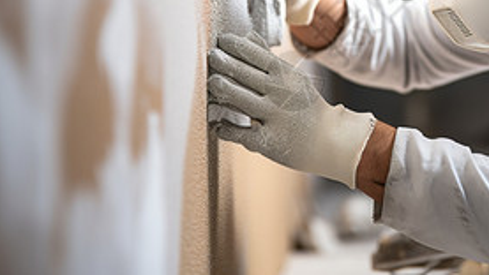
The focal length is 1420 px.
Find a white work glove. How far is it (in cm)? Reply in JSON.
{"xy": [283, 111], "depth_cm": 139.3}
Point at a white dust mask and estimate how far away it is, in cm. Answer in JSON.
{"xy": [479, 2], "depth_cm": 151.8}
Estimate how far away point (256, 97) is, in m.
1.39
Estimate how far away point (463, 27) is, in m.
1.56
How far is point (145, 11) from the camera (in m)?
1.19
